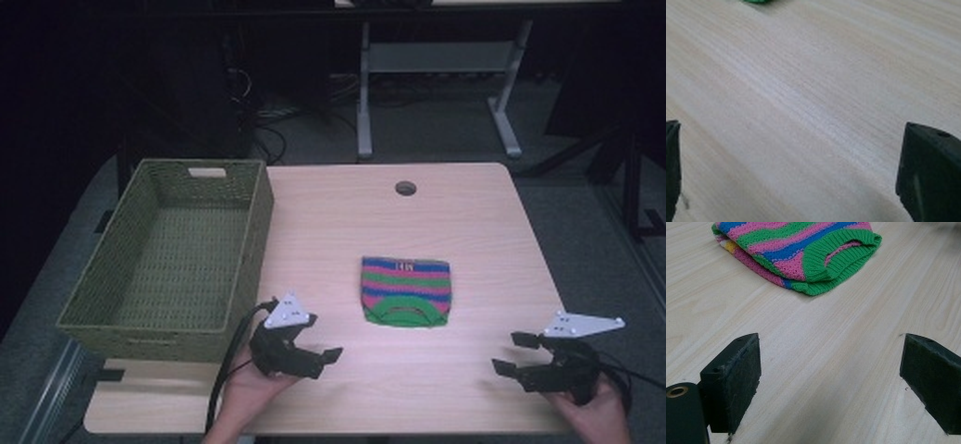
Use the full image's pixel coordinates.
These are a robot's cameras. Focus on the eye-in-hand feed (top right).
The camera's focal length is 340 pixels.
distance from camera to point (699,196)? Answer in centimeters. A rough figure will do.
Close to 12 centimeters.
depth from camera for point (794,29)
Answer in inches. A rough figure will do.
Point (794,29) sits about 7 inches away.
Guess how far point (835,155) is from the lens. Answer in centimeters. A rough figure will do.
Around 13 centimeters.
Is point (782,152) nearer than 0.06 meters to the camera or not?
No.
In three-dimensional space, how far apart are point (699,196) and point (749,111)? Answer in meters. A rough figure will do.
roughly 0.04 meters
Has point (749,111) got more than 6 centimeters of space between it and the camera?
Yes.
